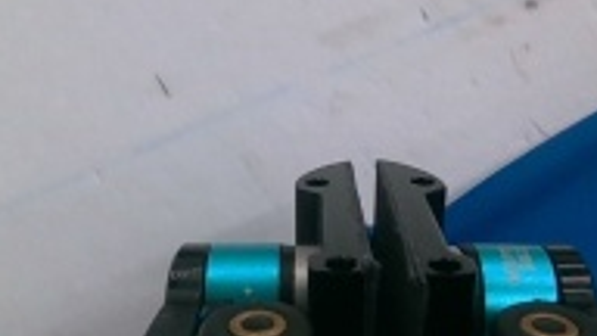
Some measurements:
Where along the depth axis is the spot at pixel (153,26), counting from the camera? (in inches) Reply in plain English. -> The depth of the spot at pixel (153,26) is 5.9in.
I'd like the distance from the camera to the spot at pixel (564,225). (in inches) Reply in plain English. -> Along the camera's viewing axis, the spot at pixel (564,225) is 5.0in out.
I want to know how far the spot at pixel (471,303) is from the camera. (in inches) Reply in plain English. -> The picture puts the spot at pixel (471,303) at a depth of 3.1in.
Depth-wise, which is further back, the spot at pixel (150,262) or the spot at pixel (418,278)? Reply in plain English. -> Of the spot at pixel (150,262) and the spot at pixel (418,278), the one farther from the camera is the spot at pixel (150,262).
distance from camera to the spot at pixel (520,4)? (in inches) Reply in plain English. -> Measured from the camera, the spot at pixel (520,4) is 6.8in away.
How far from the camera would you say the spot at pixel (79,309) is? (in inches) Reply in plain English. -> The estimated depth of the spot at pixel (79,309) from the camera is 4.4in.
